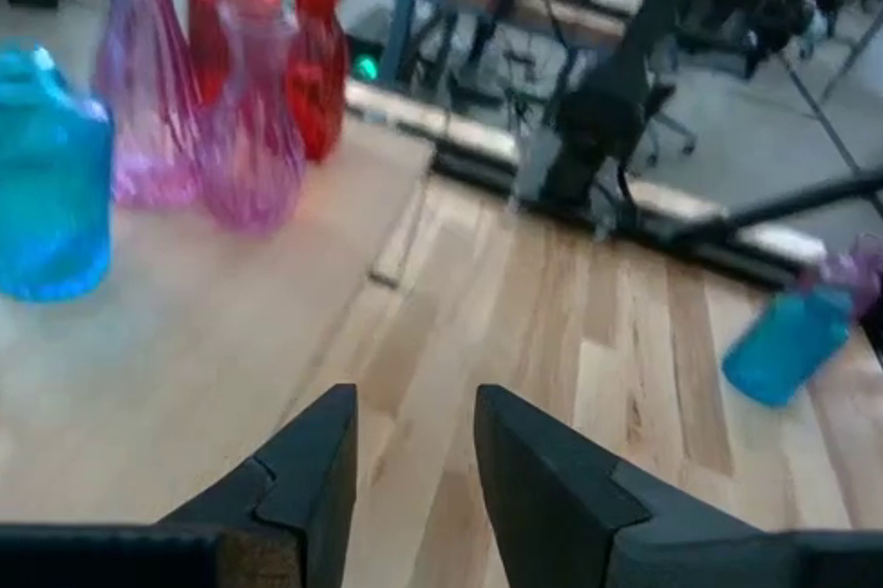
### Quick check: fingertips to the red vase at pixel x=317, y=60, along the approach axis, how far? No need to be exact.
294 mm

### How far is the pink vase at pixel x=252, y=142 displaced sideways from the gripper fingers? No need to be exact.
70 mm left

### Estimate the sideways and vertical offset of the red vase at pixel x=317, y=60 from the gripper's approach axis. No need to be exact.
44 mm left and 76 mm up

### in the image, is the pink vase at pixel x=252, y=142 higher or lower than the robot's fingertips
Higher

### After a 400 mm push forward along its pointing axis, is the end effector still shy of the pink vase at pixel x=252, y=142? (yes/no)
No

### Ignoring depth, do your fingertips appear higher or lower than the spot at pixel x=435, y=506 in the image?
Higher

